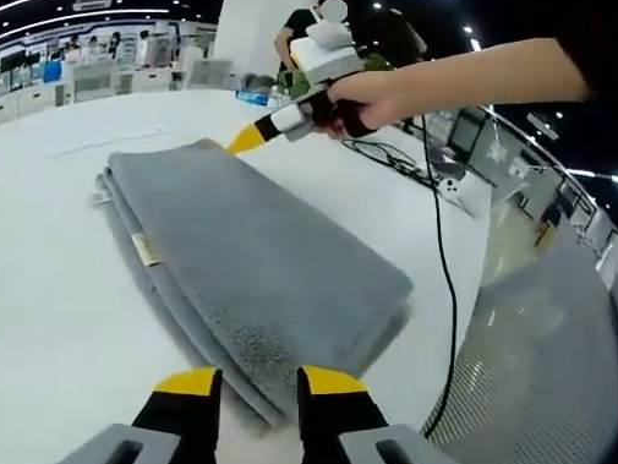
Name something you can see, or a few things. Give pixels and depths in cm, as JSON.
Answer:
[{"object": "towel", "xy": [255, 254], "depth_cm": 20.0}]

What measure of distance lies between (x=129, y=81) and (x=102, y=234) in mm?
2645

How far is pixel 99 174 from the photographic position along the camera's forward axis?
0.25m

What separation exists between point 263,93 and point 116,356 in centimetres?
94.5

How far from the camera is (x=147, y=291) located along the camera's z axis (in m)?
0.16

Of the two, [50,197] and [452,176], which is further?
[452,176]

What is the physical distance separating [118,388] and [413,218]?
0.45 m

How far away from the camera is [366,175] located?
1.707 ft

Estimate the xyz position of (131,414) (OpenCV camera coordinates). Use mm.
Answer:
(-94, 101, 91)

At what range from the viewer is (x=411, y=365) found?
183mm

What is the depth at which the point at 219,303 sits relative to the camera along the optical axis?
6.03 inches

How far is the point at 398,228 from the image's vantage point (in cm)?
36.8

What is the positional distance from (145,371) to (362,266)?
0.19 m

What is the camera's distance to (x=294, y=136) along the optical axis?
0.29 m

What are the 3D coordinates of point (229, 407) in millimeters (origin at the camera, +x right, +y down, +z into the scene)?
(-43, 100, 120)

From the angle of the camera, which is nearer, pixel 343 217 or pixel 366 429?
pixel 366 429

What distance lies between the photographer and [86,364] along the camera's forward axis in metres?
0.10

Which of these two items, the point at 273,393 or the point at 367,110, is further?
the point at 367,110
